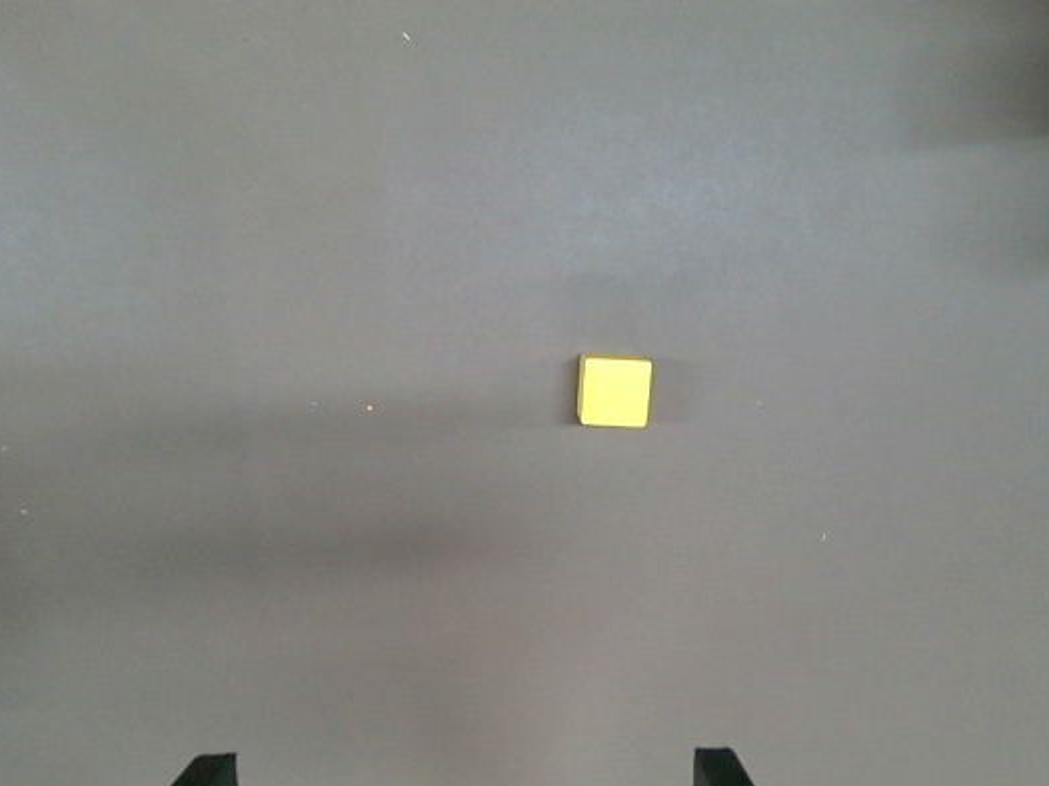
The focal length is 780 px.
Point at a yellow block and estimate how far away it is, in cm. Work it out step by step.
Pixel: (614, 399)
Edge pixels: (578, 389), (648, 393)
Size in pixels = sqrt((648 - 578)**2 + (393 - 389)**2) = 70 px
Physical size ~ 5.2 cm
Distance = focal length * physical size / size in pixels = 780 * 5.2 / 70 = 57.9 cm
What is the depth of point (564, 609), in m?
0.668
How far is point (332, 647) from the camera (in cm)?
68.1
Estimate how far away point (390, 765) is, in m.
0.710
